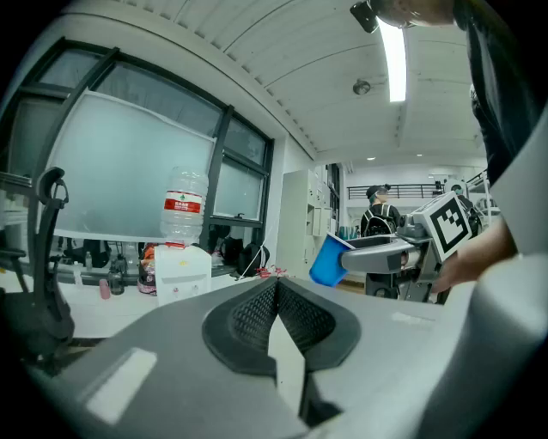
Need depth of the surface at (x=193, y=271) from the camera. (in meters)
0.591 meters
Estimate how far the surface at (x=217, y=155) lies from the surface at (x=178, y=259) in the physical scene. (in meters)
1.235 meters
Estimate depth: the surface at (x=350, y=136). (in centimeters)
214.7 centimeters
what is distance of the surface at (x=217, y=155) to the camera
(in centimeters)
133.5 centimeters
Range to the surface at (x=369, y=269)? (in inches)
5.0 inches
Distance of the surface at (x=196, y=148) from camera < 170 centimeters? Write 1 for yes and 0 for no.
1
